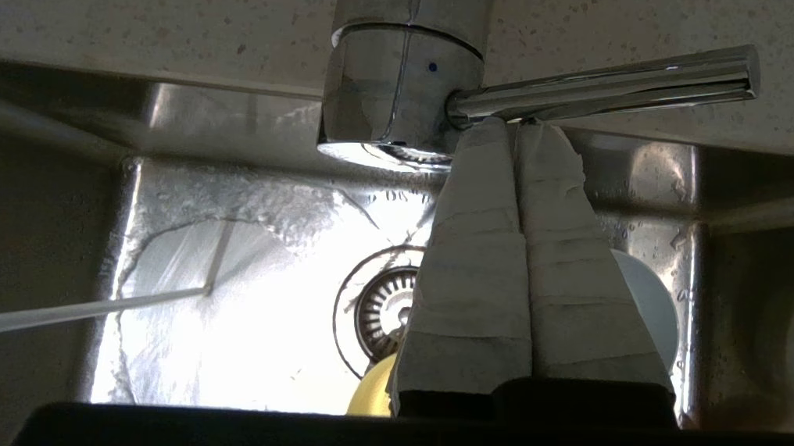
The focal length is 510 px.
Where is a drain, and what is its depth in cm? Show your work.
Pixel: (380, 312)
Edges: (370, 358), (393, 268)
Span in the image = sqrt((393 - 370)^2 + (358 - 268)^2) = 93 px
True span: about 7.0 cm
Depth = focal length * true span / span in the image = 510 * 7.0 / 93 = 38.4 cm
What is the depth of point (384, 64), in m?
0.135
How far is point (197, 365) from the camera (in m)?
0.385
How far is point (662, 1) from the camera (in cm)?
21.5
